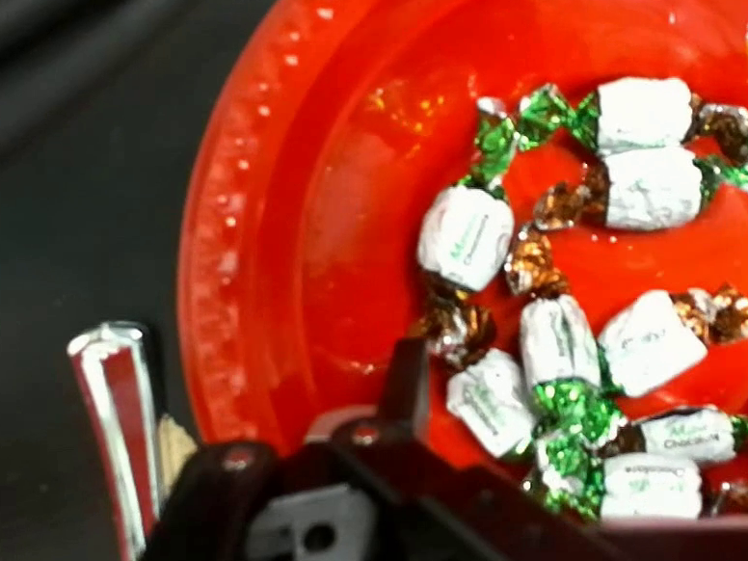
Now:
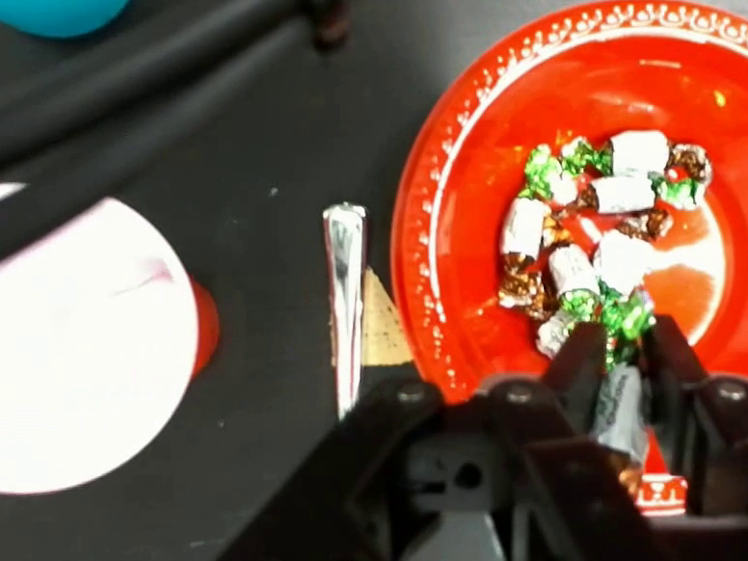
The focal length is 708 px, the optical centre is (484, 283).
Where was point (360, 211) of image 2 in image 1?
[132, 332]
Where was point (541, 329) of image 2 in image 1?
hidden
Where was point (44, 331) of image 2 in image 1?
out of view
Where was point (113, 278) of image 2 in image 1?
out of view
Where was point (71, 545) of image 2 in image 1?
out of view
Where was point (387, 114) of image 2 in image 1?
[163, 167]
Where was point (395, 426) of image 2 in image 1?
on the gripper
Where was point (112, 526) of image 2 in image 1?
out of view
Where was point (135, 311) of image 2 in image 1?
out of view
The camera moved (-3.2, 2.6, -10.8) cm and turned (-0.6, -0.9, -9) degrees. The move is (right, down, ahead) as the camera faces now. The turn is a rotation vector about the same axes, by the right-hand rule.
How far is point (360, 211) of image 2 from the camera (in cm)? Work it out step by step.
In image 1: (132, 332)
Lens distortion: small
Corrected for the turn = (132, 332) rotated by (0.6, 0.9, 9) degrees = (143, 270)
Shift in x = 143 - 360 = -217 px
Pixels from centre = 143 - 484 = -341 px
Depth = (focal length * move right - pixels from centre * move ahead) / shift = (708 * (-3.2) - (-341) * (-10.8)) / (-217) = (-2265.6 - 3682.8) / (-217) = -5948.4 / (-217) = 27.4 cm
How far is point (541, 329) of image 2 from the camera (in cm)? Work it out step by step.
In image 1: hidden, so can't triangulate
Depth by eye ~ 27.2 cm
